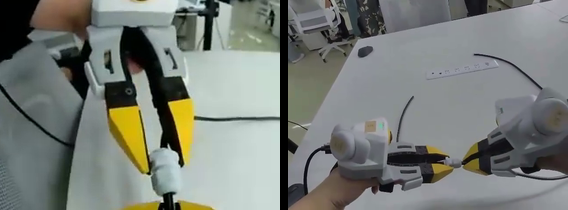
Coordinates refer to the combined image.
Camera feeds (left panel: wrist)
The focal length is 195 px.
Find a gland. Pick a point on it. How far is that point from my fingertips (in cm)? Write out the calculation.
Where the fingertips would meet: pixel (166, 195), depth ≈ 12.5 cm
Gland: pixel (164, 171), depth ≈ 12.2 cm
Ahead = object depth - fingertip depth = 12.2 - 12.5 = -0.3 cm
Right of the fingertips ≈ -0.1 cm
Down from the fingertips ≈ -1.9 cm
Total distance = √(ahead² + right² + down²) = √((-0.3)² + (-0.1)² + (-1.9)²) = 1.9 cm
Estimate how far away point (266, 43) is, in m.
3.21
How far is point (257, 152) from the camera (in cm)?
27.9
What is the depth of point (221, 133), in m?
0.32
